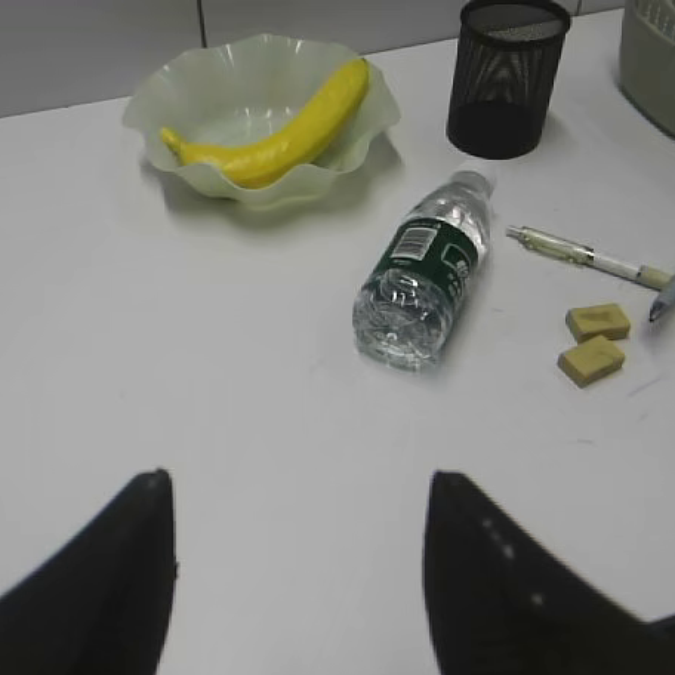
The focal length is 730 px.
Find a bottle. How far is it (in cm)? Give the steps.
Location: (407, 304)
Edge pixels: (391, 242), (472, 279)
Size in the image = sqrt((472 - 391)**2 + (279 - 242)**2) = 89 px
Actual size ~ 5.5 cm
Distance from the camera = focal length * actual size / size in the image = 730 * 5.5 / 89 = 45.1 cm
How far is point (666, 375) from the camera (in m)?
0.44
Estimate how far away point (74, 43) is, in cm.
64.8
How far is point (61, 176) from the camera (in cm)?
60.7
